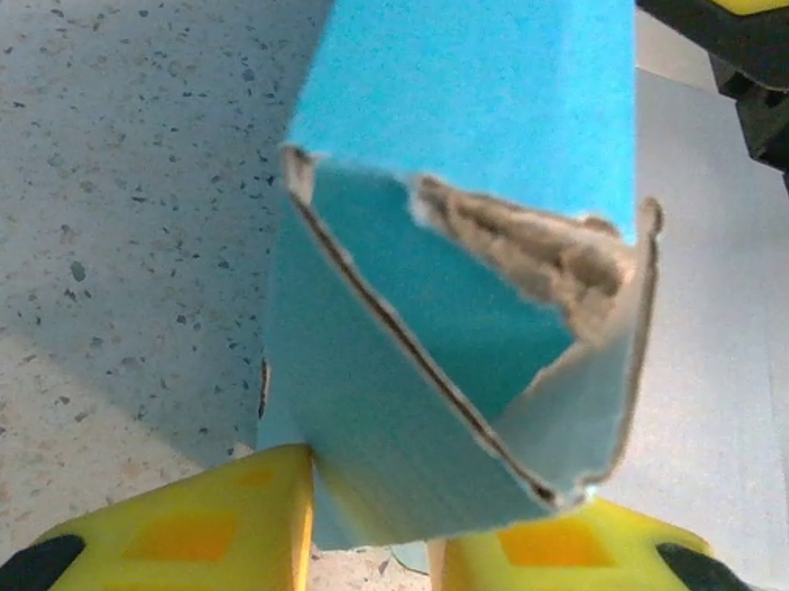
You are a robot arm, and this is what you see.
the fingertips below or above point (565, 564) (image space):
above
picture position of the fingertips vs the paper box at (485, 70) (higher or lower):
lower
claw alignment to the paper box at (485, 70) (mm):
right 9, up 64
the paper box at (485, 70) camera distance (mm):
48
